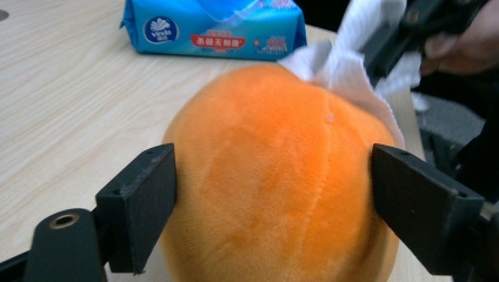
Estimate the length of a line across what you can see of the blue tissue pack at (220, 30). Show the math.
Real span ≈ 20.0 cm
Edge pixels: (127, 30), (305, 30)
Span in pixels = 305 − 127 = 178 px
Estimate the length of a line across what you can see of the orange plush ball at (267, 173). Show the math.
Real span ≈ 6.3 cm
Edge pixels: (178, 173), (368, 173)
Span in pixels = 368 − 178 = 190 px
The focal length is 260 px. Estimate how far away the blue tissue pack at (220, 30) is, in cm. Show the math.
Distance from the camera = focal length × real span / span in pixels = 260 × 20.0 / 178 = 29.2 cm
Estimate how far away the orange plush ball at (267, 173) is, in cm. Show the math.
Distance from the camera = focal length × real span / span in pixels = 260 × 6.3 / 190 = 8.6 cm
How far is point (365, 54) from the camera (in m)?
0.125
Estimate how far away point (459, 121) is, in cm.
146.8
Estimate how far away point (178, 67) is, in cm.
28.4
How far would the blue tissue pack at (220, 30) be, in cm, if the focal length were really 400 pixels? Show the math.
Distance from the camera = focal length × real span / span in pixels = 400 × 20.0 / 178 = 44.9 cm
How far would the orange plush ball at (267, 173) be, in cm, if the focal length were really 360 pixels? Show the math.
Distance from the camera = focal length × real span / span in pixels = 360 × 6.3 / 190 = 11.9 cm
